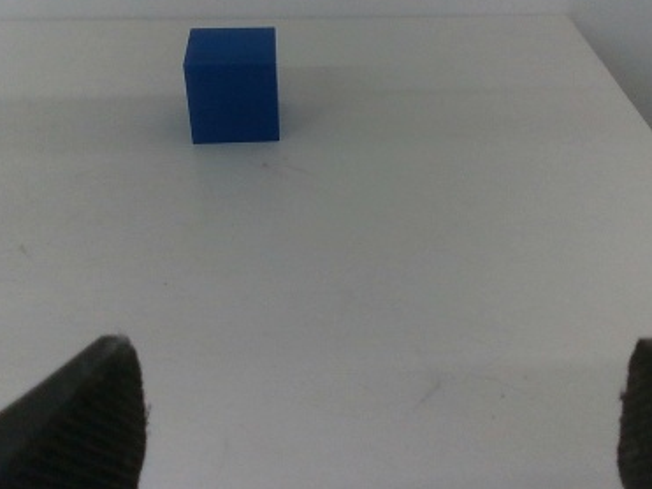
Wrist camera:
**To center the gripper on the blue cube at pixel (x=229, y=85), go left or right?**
left

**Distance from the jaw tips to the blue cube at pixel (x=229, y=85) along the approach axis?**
about 0.339 meters

